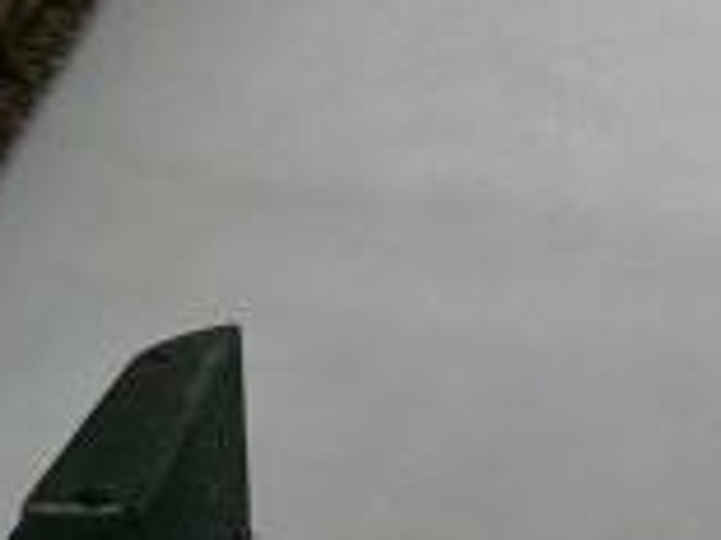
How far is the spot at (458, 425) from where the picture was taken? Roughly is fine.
around 132 mm
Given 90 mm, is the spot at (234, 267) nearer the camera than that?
no
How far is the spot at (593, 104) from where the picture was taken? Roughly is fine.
around 172 mm
